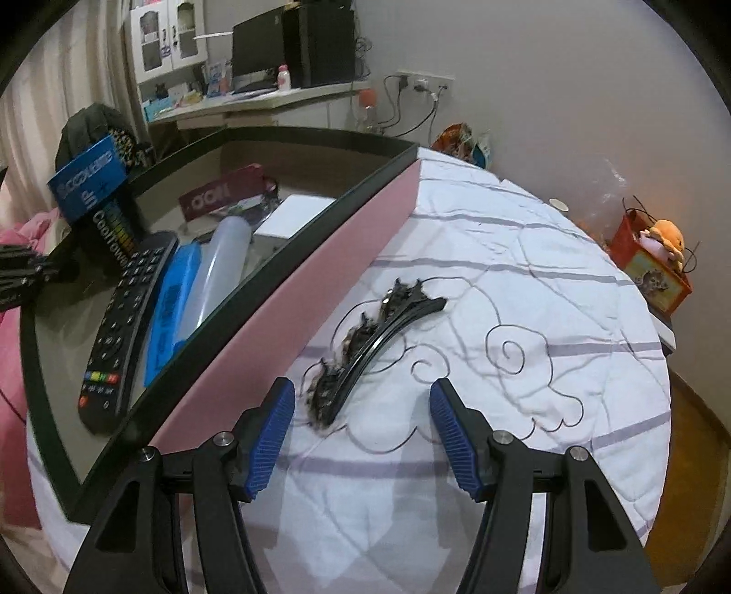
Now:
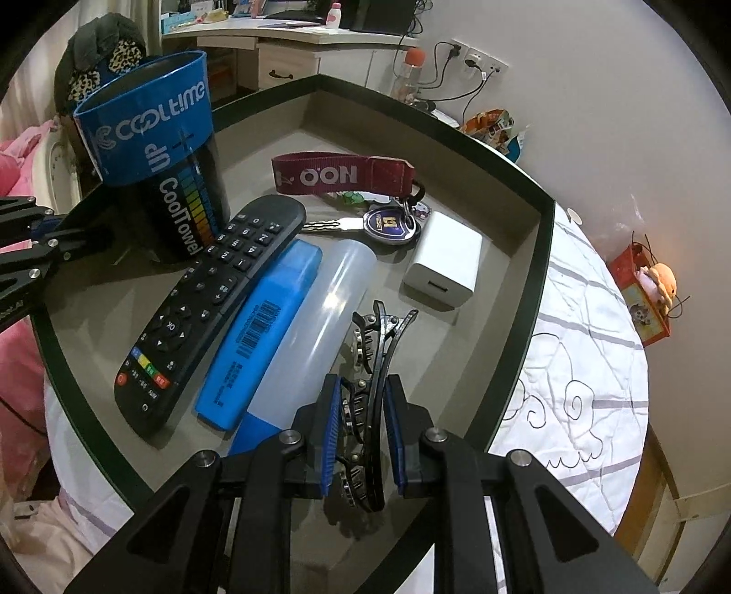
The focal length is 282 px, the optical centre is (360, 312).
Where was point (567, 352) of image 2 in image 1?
[486, 294]
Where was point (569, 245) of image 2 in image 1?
[495, 198]
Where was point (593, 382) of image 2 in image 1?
[543, 324]
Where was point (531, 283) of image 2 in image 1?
[356, 209]
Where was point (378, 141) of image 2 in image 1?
[275, 166]
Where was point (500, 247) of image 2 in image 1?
hidden
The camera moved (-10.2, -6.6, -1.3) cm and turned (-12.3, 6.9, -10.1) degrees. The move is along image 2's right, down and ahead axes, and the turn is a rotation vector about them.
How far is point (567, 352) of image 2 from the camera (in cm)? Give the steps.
Same point in image 1: (486, 294)
Lens distortion: too large to triangulate
Depth ~ 17.9 cm
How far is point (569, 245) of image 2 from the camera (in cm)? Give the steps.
Same point in image 1: (495, 198)
Lens distortion: too large to triangulate
Depth ~ 24.1 cm
